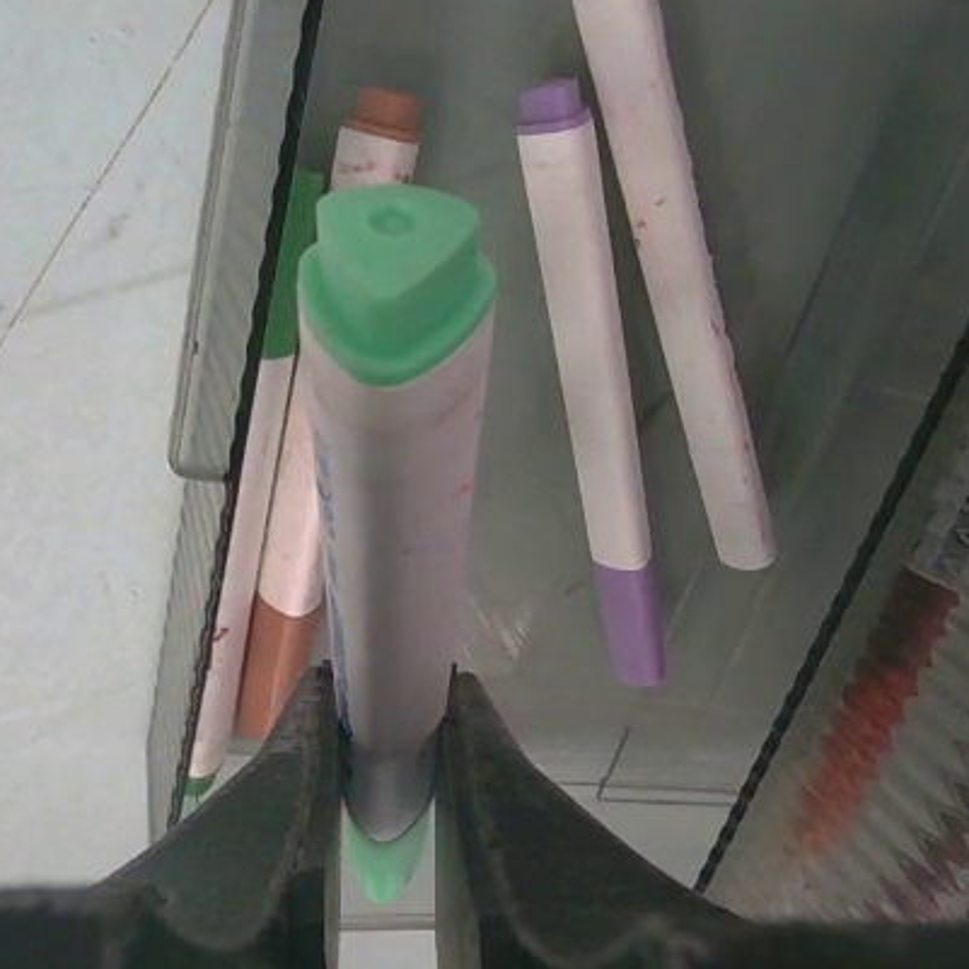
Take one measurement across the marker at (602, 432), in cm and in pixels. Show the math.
Physical span ~ 12.2 cm
Edges: (548, 83), (641, 685)
Apparent span = sqrt((641 - 548)**2 + (685 - 83)**2) = 609 px
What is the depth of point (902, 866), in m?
0.163
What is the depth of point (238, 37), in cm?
16.7
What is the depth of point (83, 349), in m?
0.184
